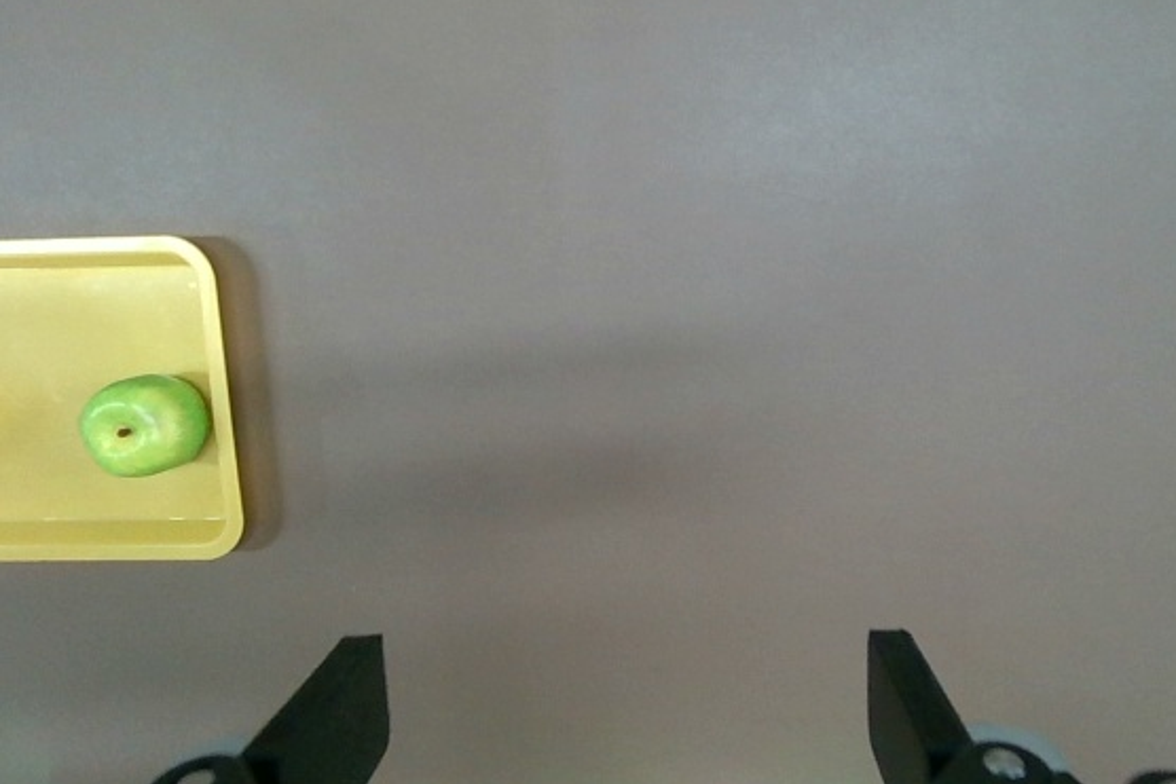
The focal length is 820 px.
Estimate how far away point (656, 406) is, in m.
0.656
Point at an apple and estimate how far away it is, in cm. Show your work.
Pixel: (147, 425)
Edge pixels: (130, 379), (161, 471)
Apparent span = sqrt((161 - 130)**2 + (471 - 379)**2) = 97 px
Real span ~ 7.5 cm
Distance from the camera = focal length * real span / apparent span = 820 * 7.5 / 97 = 63.4 cm
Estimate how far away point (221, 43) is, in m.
0.630
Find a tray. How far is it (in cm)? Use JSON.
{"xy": [106, 525], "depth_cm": 69.7}
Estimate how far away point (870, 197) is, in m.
0.619
